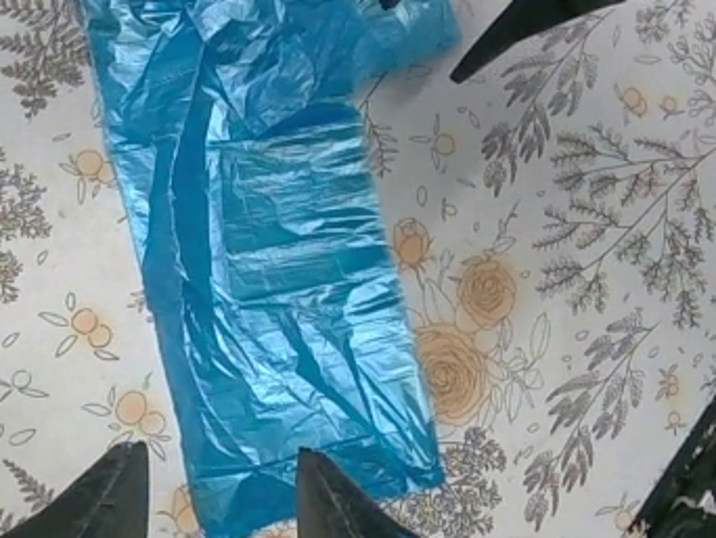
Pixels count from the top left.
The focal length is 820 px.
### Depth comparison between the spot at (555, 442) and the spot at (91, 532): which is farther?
the spot at (555, 442)

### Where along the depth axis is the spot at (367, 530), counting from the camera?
10.0 cm

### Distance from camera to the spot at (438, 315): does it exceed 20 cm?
yep

